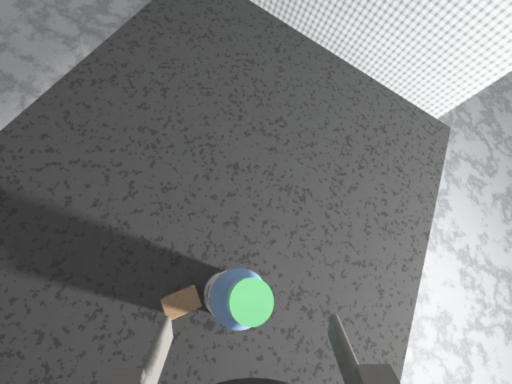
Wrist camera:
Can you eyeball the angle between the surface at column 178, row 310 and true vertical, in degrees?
90
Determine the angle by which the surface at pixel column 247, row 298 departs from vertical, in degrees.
90
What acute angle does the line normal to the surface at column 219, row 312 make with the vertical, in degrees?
69
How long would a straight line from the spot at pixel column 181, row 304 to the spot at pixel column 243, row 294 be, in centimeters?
8.4
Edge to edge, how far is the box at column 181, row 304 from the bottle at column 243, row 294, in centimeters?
0.5
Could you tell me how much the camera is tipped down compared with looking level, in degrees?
66
